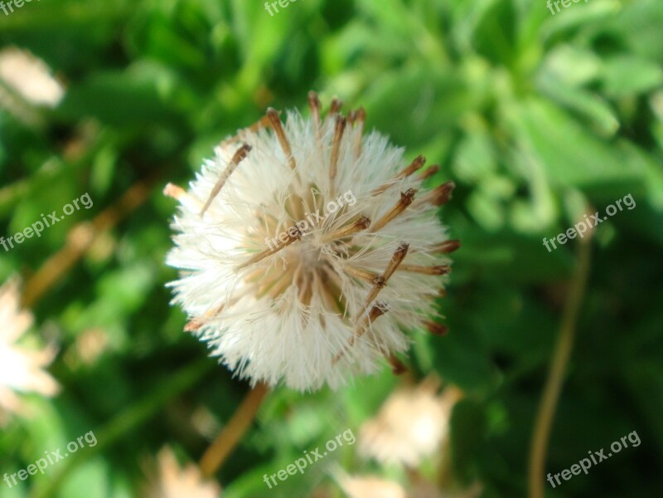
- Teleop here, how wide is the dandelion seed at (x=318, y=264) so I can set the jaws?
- 2.4 cm
